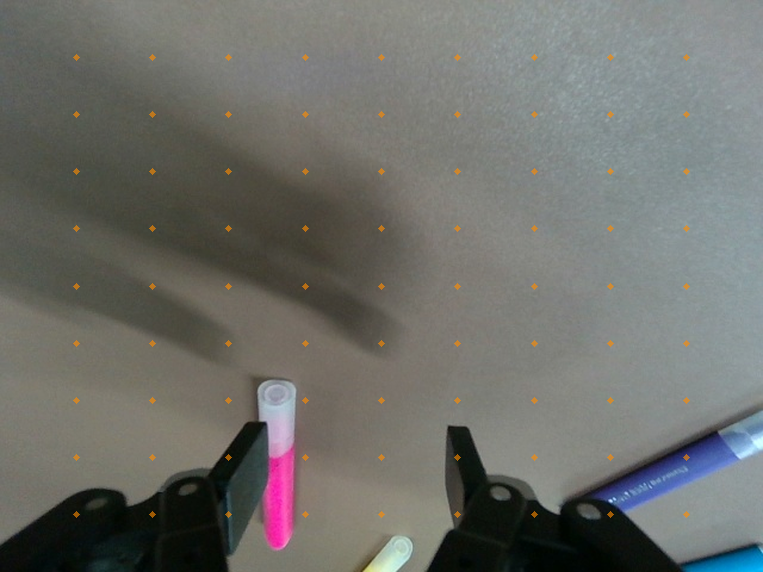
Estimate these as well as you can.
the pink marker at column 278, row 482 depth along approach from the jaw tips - 0.056 m
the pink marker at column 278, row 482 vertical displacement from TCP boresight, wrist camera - down by 0.036 m
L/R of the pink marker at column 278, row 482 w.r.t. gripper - left
